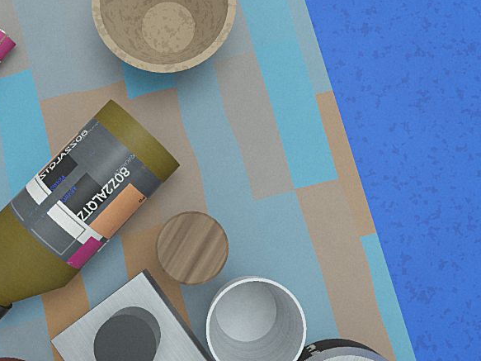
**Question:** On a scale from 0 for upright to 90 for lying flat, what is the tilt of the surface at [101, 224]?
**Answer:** Roughly 40 deg

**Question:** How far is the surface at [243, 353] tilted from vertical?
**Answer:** Roughly 5 deg

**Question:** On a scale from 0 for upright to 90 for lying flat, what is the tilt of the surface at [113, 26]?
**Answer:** Roughly 23 deg

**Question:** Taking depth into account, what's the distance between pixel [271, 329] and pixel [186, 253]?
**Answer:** Roughly 9 cm

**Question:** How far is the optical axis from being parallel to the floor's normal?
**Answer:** Roughly 6 deg

